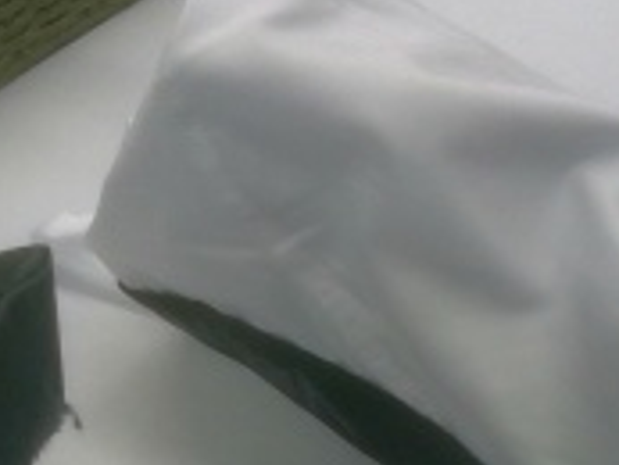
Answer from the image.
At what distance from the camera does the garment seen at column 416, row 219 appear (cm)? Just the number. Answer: 15.5
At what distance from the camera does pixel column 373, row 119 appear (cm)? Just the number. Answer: 15.0
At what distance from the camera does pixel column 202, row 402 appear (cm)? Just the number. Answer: 23.5
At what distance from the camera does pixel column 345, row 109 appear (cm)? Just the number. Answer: 15.0
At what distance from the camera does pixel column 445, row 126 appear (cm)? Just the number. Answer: 15.0
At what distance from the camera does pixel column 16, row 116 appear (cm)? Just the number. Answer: 37.7
